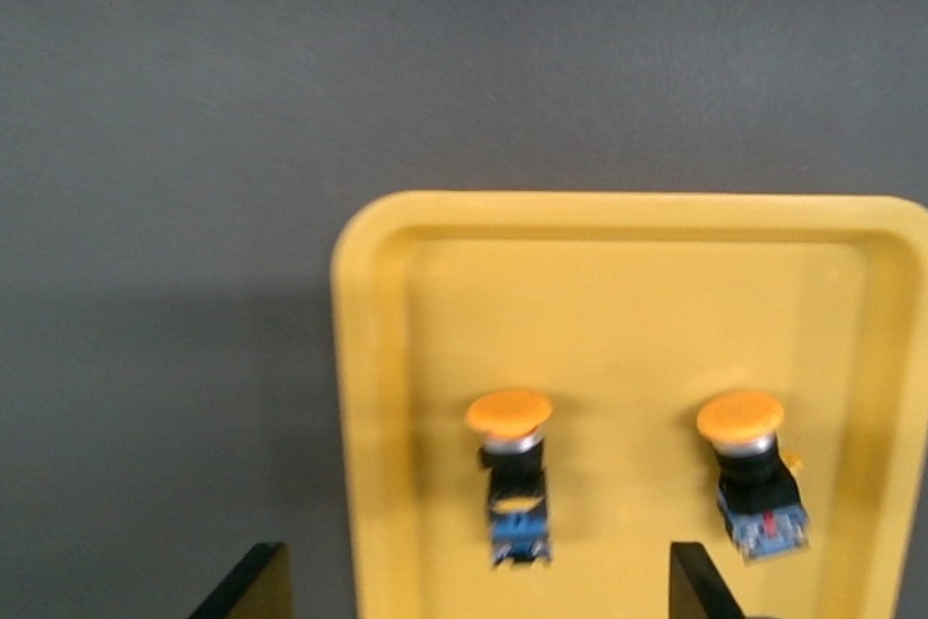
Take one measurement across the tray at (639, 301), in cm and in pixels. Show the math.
Physical span ≈ 26.7 cm
Edge pixels: (346, 463), (923, 463)
Apparent span = 923 - 346 = 577 px
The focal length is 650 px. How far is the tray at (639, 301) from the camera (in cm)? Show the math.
Depth = focal length · physical span / apparent span = 650 · 26.7 / 577 = 30.1 cm
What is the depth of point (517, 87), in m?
0.28
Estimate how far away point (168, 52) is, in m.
0.28
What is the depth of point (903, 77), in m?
0.28
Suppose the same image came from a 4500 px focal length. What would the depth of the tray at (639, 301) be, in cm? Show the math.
Depth = focal length · physical span / apparent span = 4500 · 26.7 / 577 = 208.2 cm
